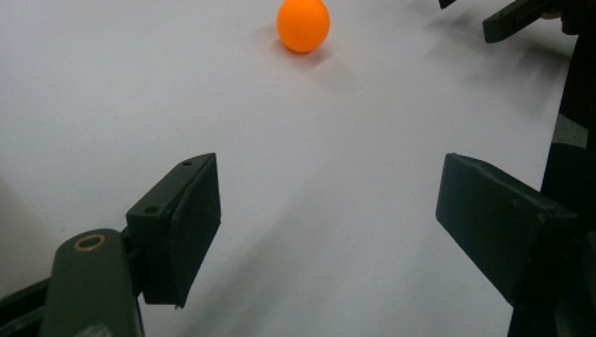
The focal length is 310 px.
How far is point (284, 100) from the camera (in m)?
0.21
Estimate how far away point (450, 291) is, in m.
0.15
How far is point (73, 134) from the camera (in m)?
0.16
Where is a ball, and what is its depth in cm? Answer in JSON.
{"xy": [302, 24], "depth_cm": 21.5}
